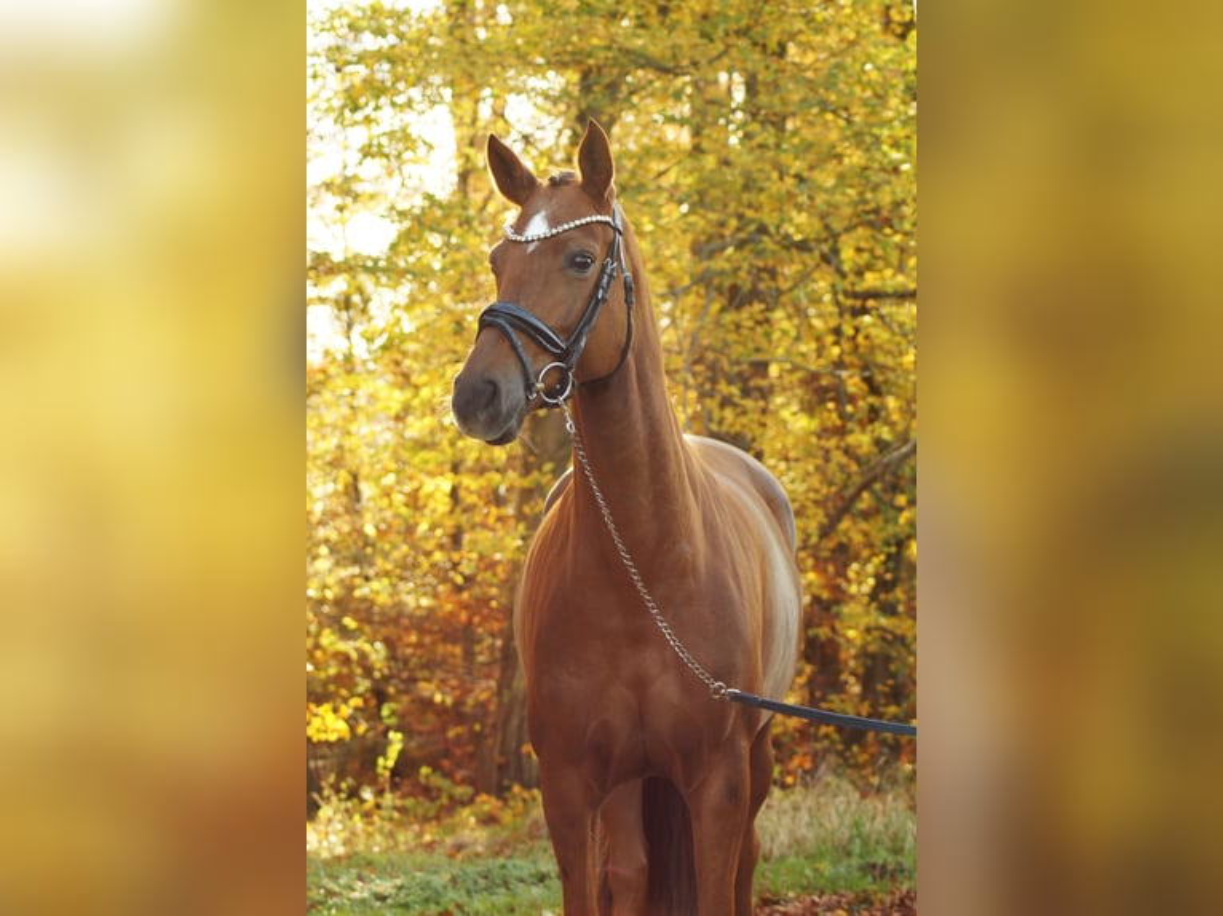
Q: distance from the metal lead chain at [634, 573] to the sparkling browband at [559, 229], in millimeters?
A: It comes to 721 mm.
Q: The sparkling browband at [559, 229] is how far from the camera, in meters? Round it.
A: Its depth is about 3.84 m.
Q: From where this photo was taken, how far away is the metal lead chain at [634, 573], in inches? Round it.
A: It's about 161 in away.
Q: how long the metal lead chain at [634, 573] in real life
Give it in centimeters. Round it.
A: 66 cm end to end.
